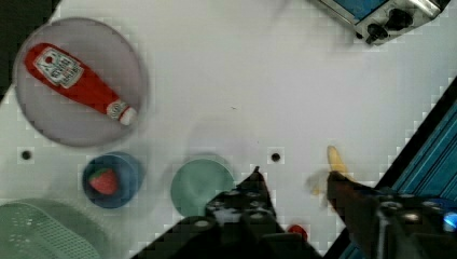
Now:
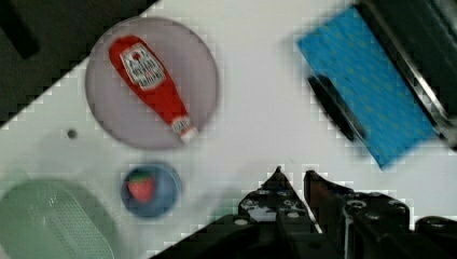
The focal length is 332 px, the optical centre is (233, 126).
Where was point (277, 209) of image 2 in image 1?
on the gripper
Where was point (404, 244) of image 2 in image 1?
on the gripper
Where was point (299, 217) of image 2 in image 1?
on the gripper
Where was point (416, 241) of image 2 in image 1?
on the gripper
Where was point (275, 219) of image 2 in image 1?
on the gripper
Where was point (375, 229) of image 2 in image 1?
on the gripper
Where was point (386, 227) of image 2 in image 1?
on the gripper
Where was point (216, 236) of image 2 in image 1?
on the gripper
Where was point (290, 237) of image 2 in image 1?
on the gripper
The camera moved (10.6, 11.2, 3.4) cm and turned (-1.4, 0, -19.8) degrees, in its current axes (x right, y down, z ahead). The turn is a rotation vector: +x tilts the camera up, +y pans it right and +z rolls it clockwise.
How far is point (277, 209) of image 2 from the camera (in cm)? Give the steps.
Match in image 1: it moves with the camera, so can't triangulate
Estimated depth ≈ 11.7 cm
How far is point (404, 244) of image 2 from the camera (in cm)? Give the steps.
Match in image 1: it moves with the camera, so can't triangulate
Estimated depth ≈ 9.5 cm
